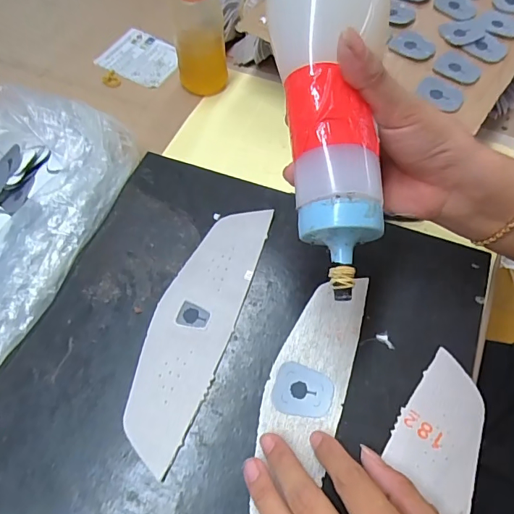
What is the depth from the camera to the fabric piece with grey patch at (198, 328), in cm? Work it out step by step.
Opposite edges: (271, 209), (157, 480)
Real span across the view ≈ 21.4 cm
Span in pixels = sqrt((271 - 157)^2 + (480 - 209)^2) = 294 px
Focal length ≈ 440 px
Depth = focal length * real span / span in pixels = 440 * 21.4 / 294 = 32.0 cm
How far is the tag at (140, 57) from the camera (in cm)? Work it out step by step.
Opposite edges: (94, 61), (177, 67)
Real span across the view ≈ 9.6 cm
Span in pixels = sqrt((177 - 94)^2 + (67 - 61)^2) = 83 px
Depth = focal length * real span / span in pixels = 440 * 9.6 / 83 = 50.9 cm
